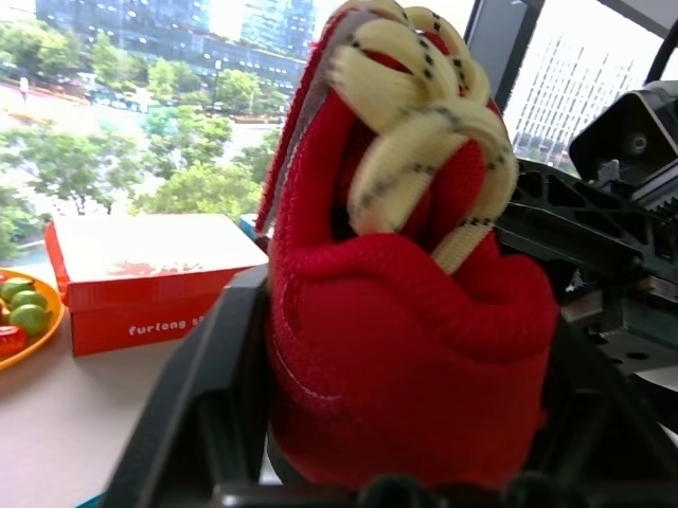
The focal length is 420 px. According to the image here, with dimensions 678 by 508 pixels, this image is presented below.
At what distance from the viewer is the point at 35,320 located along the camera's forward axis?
39.6cm

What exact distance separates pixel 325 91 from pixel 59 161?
70.5 cm

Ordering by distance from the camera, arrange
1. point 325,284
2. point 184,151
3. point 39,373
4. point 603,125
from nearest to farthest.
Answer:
point 325,284 < point 603,125 < point 39,373 < point 184,151

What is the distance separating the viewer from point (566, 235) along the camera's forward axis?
0.100m

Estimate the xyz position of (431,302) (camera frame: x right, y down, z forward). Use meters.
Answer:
(0.013, 0.006, 0.057)

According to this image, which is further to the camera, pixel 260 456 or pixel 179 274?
pixel 179 274

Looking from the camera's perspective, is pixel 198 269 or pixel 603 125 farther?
pixel 198 269

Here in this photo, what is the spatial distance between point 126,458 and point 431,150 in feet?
0.207

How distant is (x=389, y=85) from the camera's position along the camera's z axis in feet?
0.201

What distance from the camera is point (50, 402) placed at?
33.3 centimetres

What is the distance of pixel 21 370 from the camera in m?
0.358

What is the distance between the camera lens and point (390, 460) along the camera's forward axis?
0.064m

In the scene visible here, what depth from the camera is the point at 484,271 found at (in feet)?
0.222

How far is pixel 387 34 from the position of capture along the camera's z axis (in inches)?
2.48

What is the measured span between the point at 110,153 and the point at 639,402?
0.721m

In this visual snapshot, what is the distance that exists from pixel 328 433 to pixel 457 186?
0.144ft

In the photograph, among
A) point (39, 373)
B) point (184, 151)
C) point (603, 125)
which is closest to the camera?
point (603, 125)

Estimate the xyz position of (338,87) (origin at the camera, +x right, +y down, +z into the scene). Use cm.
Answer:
(0.0, -2.6, 6.4)

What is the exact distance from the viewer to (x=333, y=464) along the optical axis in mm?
68

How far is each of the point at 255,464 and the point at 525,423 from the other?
42mm

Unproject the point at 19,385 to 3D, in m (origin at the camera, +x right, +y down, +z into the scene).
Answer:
(-0.265, 0.108, 0.345)

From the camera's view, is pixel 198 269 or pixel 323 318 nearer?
pixel 323 318

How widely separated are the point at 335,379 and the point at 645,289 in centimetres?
8.2
